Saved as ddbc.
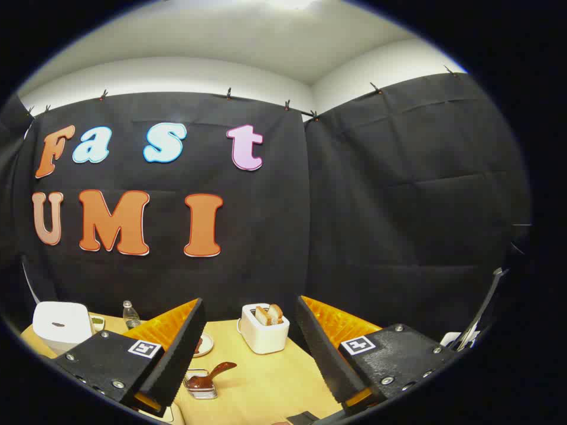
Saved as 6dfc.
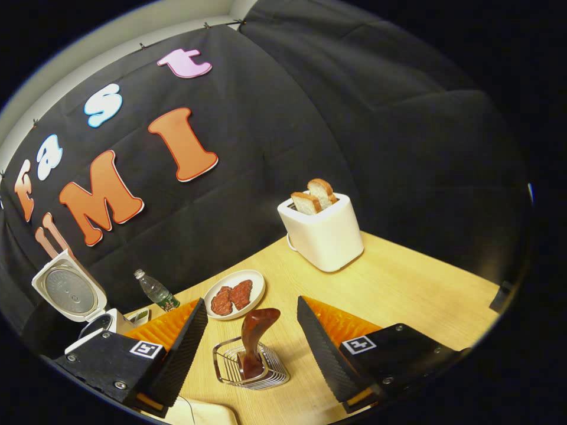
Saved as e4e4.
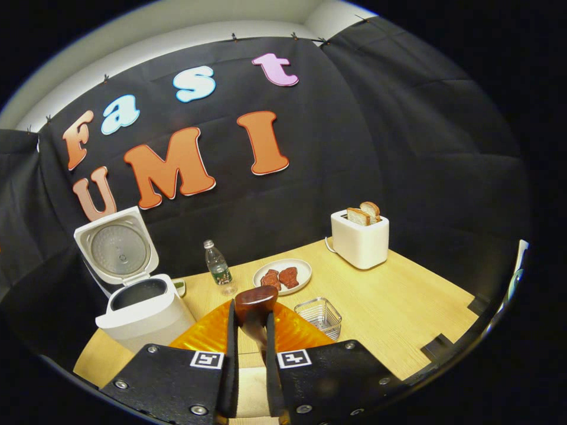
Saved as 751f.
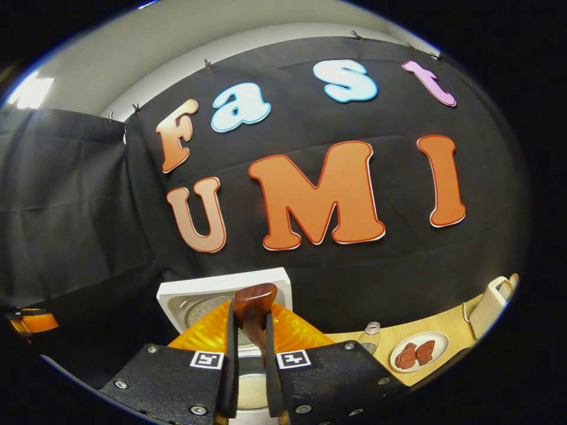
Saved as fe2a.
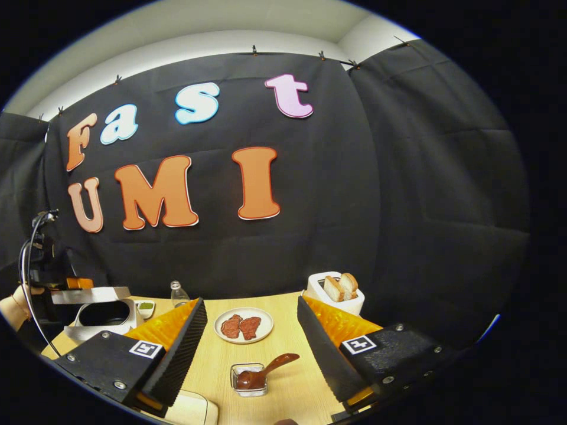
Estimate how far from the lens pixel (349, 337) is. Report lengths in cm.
7.9 centimeters
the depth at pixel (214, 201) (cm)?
65.5 centimeters
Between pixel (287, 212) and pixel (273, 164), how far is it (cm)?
20.9 centimeters
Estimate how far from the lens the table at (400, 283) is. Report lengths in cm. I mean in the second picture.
25.7 centimeters
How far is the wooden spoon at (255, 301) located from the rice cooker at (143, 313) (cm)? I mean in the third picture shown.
31.1 centimeters
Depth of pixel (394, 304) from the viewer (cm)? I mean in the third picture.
32.8 centimeters
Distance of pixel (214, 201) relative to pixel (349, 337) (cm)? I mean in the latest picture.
65.7 centimeters
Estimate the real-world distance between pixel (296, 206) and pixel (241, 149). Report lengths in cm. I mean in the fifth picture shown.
31.5 centimeters
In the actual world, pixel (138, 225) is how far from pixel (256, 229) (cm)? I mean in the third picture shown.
46.0 centimeters
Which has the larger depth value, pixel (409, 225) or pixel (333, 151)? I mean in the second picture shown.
Pixel (333, 151)
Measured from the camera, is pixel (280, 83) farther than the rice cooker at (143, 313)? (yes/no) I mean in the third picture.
Yes
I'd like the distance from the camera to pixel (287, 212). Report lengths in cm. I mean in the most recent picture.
70.6 centimeters
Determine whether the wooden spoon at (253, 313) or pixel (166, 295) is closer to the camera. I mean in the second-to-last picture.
The wooden spoon at (253, 313)
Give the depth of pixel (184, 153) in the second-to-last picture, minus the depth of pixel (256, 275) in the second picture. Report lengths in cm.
15.9 centimeters
